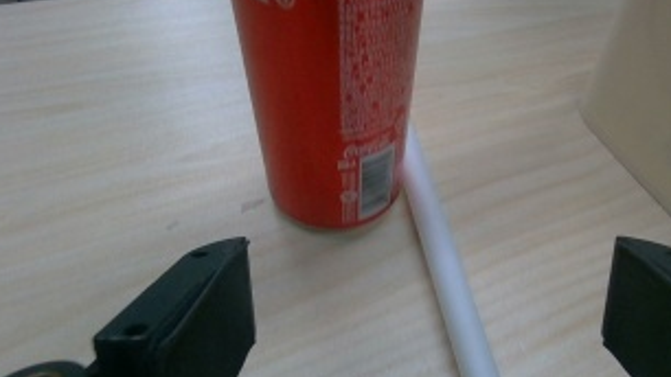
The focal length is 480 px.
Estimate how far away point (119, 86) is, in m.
0.24
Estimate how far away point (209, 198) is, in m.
0.20
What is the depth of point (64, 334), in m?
0.16
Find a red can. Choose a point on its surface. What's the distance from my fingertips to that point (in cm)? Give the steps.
Where the fingertips would meet: at (435, 264), depth ≈ 11.4 cm
Red can: at (327, 20), depth ≈ 12.6 cm
Forward = object depth - fingertip depth = 12.6 - 11.4 = 1.2 cm
Right of the fingertips ≈ -2.7 cm
Down from the fingertips ≈ -6.4 cm
Distance = sqrt(forward^2 + right^2 + down^2) = sqrt(1.2^2 + (-2.7)^2 + (-6.4)^2) = 7.0 cm
